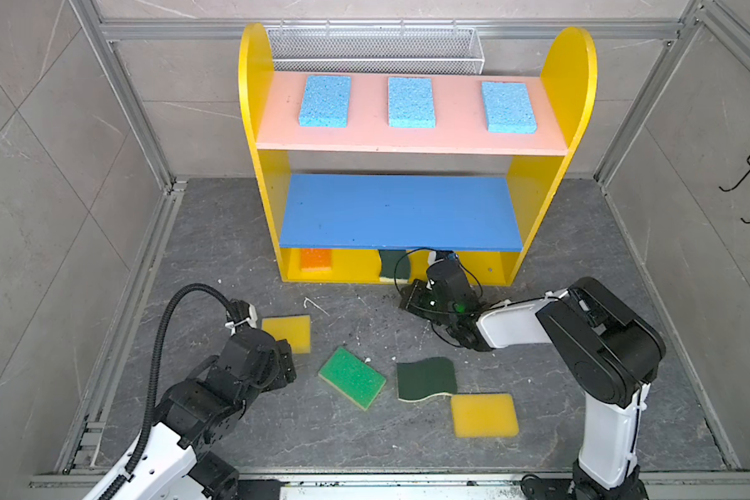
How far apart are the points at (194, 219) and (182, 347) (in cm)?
34.5
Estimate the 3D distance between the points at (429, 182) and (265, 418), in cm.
58.9
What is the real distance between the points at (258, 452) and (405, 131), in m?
0.61
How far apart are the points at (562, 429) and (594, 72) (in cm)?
62.2
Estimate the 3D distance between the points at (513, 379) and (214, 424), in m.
0.58
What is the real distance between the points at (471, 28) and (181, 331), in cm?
85.6
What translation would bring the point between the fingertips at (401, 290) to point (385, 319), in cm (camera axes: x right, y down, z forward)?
-3.8, 5.7, -2.4
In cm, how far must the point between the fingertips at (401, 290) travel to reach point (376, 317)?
8.1
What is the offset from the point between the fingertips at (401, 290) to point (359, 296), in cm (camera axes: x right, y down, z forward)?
-9.2, 1.6, 1.2
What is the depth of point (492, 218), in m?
0.96
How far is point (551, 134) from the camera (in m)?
0.74
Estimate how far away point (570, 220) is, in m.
1.15
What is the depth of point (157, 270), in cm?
104.9
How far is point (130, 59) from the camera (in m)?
1.00
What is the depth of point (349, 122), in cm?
74.8
